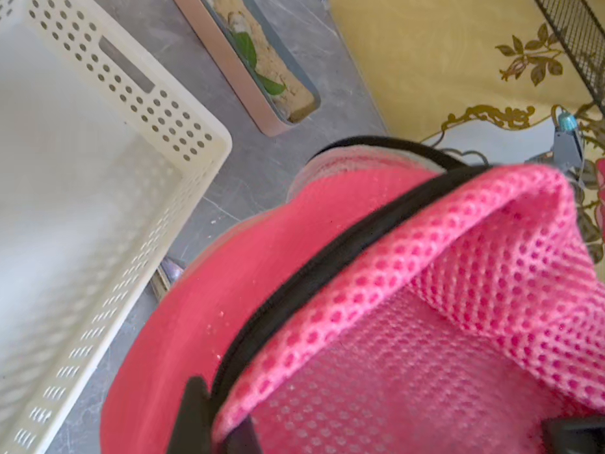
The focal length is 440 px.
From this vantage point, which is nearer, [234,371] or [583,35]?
[234,371]

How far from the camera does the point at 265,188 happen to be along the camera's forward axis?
547mm

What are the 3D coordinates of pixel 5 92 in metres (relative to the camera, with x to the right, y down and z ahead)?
(-0.280, -0.117, 0.352)

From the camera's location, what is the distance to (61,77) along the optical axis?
15.45 inches

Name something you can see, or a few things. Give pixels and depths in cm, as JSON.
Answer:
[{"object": "narrow tray", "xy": [280, 123], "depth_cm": 54.1}]

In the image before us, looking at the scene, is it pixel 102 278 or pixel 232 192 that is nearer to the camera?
pixel 102 278

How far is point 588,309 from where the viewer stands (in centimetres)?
14.9

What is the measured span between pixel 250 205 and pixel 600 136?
0.469 metres

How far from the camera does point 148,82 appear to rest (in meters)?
0.403

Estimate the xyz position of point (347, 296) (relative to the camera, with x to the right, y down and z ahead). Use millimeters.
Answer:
(7, 12, 89)

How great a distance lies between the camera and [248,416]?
86 millimetres

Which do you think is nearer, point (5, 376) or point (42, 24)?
point (5, 376)

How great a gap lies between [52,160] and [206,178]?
15.0 cm

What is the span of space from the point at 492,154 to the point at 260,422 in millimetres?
702

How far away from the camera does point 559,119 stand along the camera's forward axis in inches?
21.83

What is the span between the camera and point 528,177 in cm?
11.2

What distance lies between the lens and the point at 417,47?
29.92 inches

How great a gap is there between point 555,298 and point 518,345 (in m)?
0.018
